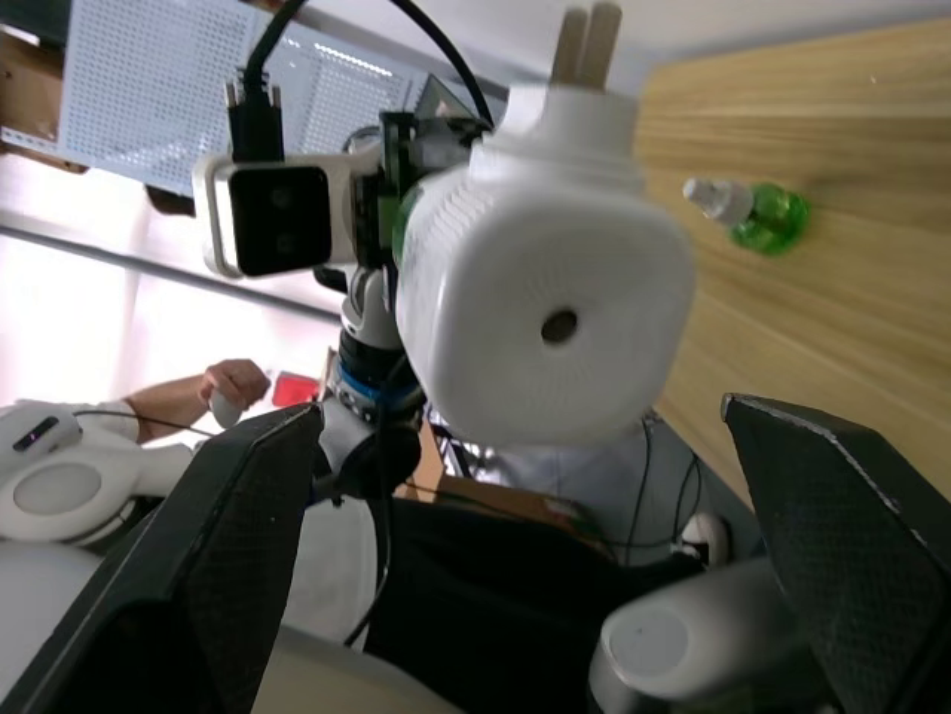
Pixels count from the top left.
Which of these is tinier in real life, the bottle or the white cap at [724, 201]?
The white cap
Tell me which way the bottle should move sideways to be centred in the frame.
Left
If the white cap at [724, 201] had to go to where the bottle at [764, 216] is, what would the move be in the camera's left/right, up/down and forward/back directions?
2.9 cm to the right; 0.8 cm down; 0.6 cm forward
